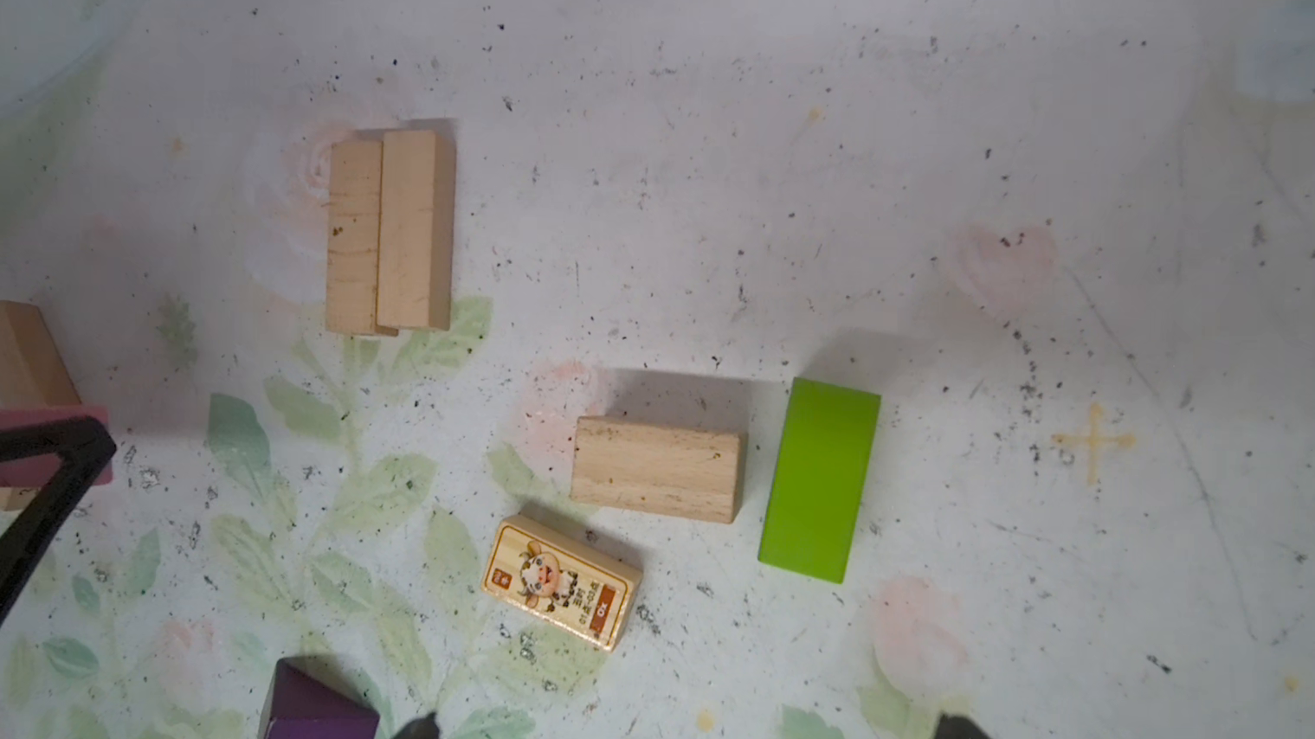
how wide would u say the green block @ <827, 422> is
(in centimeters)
2.9 cm
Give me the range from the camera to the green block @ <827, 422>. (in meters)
0.193 m
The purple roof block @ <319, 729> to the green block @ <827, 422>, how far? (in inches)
9.5 in
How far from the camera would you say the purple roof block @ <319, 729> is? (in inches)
9.7 in
